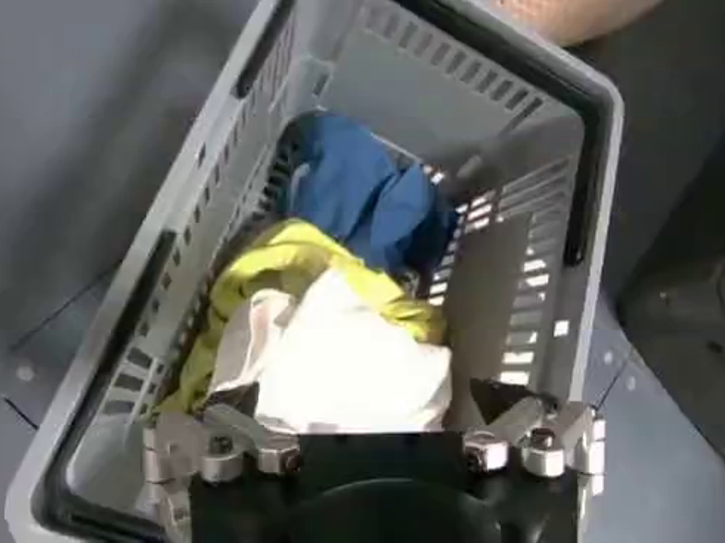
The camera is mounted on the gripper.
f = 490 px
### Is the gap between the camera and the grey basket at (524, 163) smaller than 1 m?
yes

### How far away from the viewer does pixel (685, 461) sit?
approx. 0.671 m

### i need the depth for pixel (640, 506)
approx. 0.626 m

